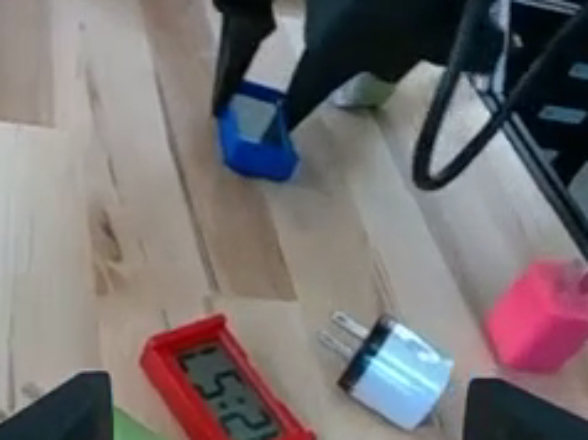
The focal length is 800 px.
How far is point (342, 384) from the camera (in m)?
0.318
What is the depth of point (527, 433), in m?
0.088
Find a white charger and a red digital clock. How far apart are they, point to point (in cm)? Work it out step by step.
White charger: pixel (391, 372), depth ≈ 30.2 cm
Red digital clock: pixel (226, 401), depth ≈ 29.0 cm
Gap in the image plane ≈ 6.3 cm
Depth gap = 30.2 - 29.0 = 1.2 cm
Distance = √(gap in the image plane² + depth gap²) = √(6.3² + 1.2²) = 6.4 cm
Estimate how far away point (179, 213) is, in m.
0.370
